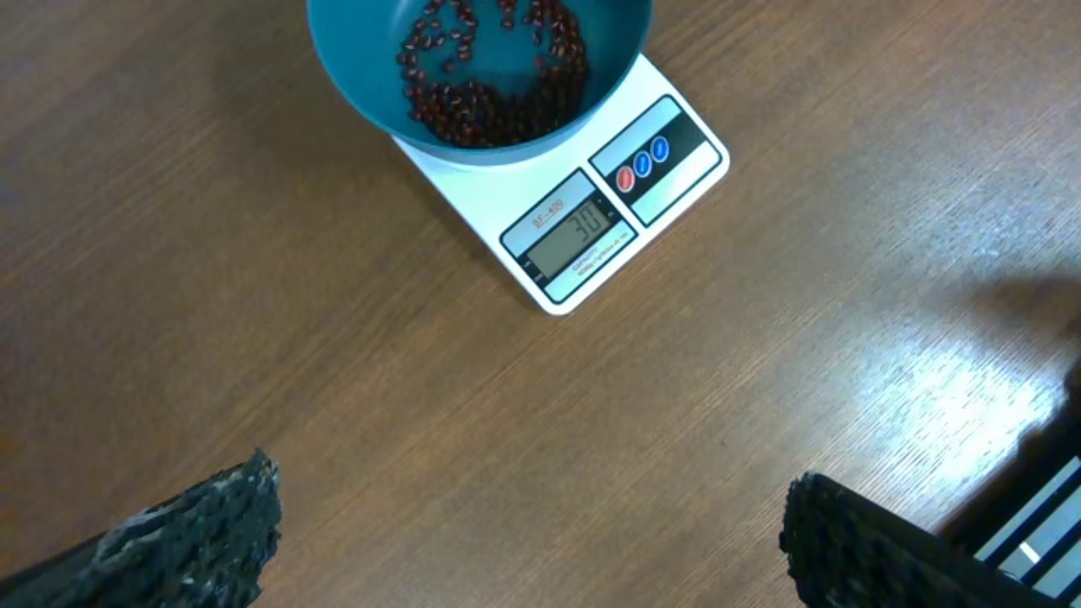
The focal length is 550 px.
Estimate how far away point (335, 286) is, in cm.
35.2
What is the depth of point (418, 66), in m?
0.33
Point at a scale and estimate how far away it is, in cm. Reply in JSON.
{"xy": [568, 210], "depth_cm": 33.5}
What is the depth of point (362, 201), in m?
0.36
